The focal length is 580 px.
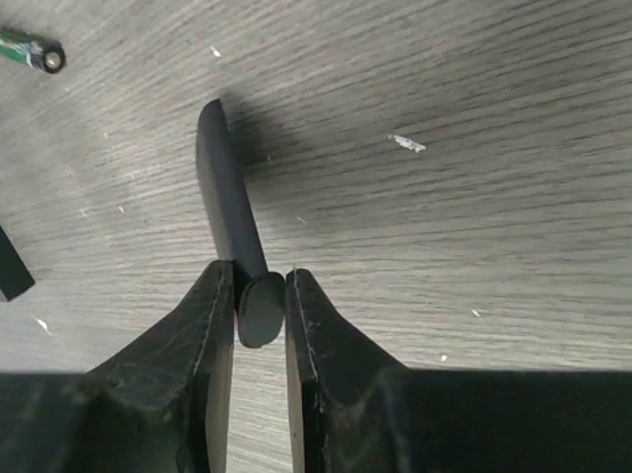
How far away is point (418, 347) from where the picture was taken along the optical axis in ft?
0.590

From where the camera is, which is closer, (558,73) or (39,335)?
(558,73)

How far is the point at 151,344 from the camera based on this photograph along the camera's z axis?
8.8cm

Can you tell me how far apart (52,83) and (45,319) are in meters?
0.214

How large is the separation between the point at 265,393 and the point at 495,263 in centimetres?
13.9

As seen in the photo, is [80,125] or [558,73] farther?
[80,125]

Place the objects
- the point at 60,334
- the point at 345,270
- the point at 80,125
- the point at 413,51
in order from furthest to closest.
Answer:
the point at 60,334 > the point at 80,125 > the point at 345,270 > the point at 413,51

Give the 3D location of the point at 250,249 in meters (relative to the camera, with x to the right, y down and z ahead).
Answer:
(-0.016, 0.003, 0.142)

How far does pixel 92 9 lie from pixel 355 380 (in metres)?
0.162

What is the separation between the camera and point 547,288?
0.143m

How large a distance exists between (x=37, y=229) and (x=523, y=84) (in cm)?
27.1

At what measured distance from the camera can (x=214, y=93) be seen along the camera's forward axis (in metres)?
0.171

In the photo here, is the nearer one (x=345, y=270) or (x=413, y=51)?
(x=413, y=51)

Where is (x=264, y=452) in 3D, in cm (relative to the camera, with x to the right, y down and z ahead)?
(-2.6, 10.6, 28.6)

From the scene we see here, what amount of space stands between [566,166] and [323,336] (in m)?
0.067

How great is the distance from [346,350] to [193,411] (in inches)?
1.25

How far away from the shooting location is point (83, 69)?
20.3 cm

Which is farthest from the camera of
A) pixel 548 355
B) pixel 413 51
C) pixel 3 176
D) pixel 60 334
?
pixel 60 334

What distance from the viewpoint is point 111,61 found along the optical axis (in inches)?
7.50

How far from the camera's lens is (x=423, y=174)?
0.474 ft

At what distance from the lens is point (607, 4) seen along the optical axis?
10.3 cm

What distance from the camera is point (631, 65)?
0.349 ft

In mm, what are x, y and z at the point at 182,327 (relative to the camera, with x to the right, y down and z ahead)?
(-23, 15, 96)
